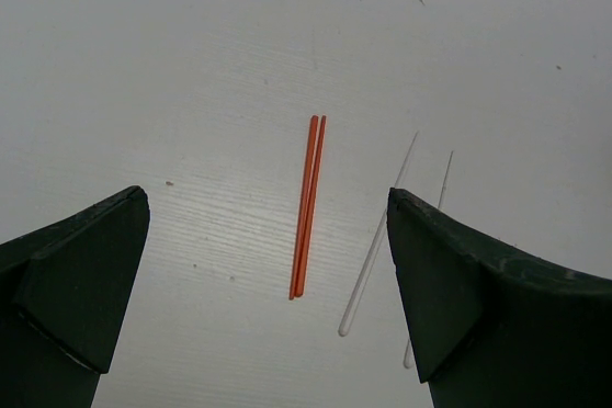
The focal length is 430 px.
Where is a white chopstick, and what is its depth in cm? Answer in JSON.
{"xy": [363, 274], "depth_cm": 40.3}
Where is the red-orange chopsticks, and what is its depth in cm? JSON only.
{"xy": [308, 204], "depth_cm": 42.1}
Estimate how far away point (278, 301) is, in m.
0.38
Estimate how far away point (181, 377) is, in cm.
34.2
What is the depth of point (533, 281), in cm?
6.9
